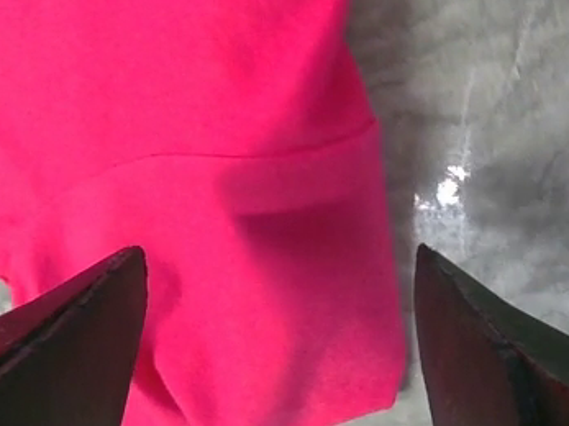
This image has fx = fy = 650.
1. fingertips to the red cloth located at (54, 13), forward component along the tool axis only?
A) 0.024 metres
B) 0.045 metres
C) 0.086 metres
C
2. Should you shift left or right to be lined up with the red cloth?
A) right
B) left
B
